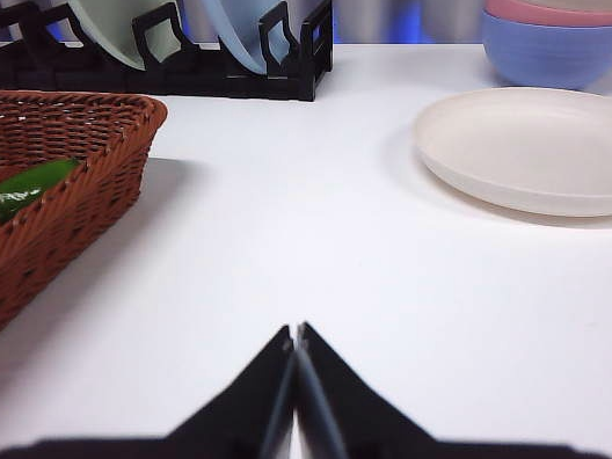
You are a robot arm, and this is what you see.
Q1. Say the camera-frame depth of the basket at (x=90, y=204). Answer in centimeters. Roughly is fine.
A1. Approximately 32 cm.

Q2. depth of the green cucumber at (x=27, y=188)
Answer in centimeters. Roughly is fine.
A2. It's about 33 cm away.

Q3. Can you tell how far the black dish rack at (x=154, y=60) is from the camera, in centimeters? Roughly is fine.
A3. Estimated at 60 cm.

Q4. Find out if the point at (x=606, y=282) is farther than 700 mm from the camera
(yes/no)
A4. No.

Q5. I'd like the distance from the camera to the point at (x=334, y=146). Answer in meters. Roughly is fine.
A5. I'd estimate 0.47 m.

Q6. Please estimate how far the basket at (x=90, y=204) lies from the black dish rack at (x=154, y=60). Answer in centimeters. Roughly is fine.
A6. Approximately 33 cm.

